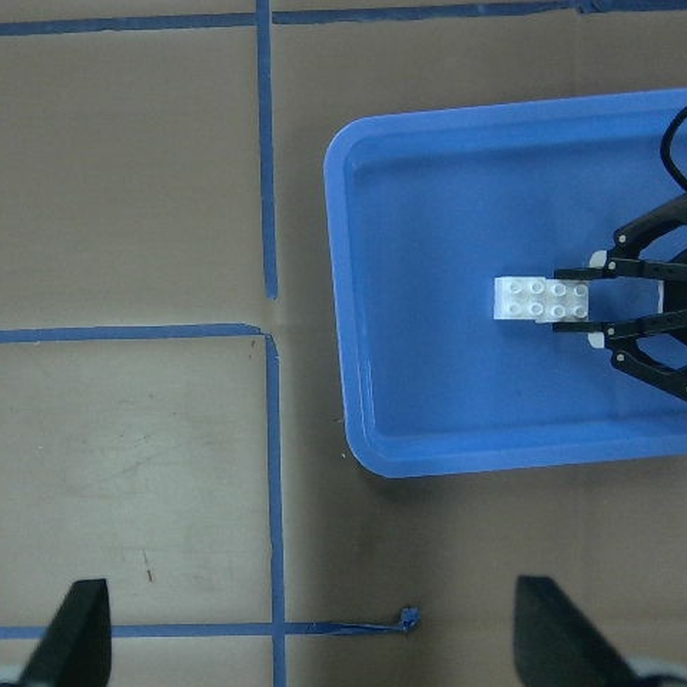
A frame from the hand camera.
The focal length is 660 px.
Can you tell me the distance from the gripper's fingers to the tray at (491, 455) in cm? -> 36.5 cm
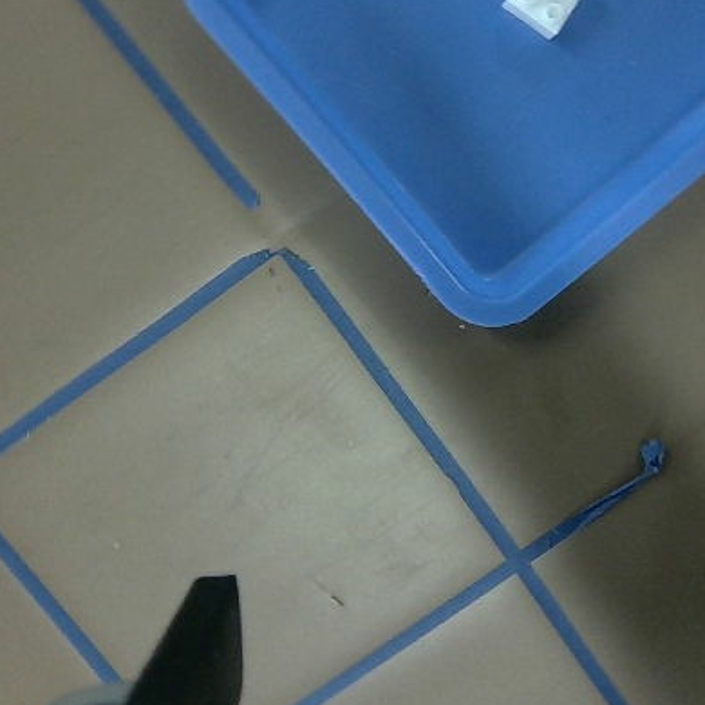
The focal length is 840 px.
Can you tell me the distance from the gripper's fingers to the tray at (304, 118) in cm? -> 31.5 cm
